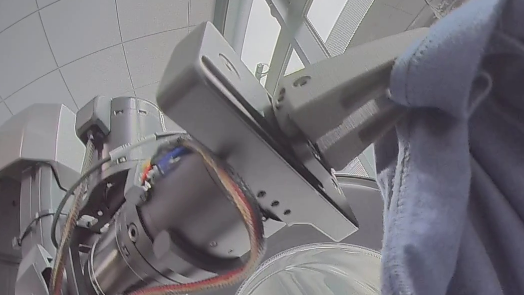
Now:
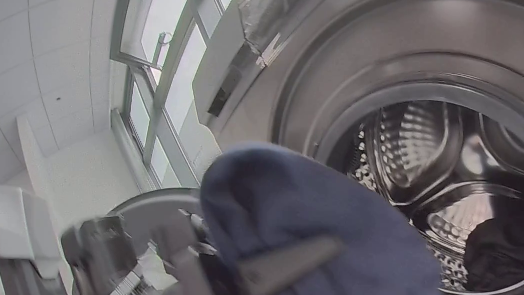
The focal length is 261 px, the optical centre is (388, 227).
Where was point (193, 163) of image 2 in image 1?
hidden
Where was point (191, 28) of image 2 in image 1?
[288, 54]
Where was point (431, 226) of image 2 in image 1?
out of view
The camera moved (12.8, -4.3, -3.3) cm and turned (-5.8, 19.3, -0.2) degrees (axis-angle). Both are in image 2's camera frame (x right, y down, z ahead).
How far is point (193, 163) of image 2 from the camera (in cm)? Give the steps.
Match in image 1: hidden, so can't triangulate
Depth: about 206.1 cm
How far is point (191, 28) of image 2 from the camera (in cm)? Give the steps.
Match in image 1: (288, 54)
Lens distortion: too large to triangulate
Depth: about 122.1 cm
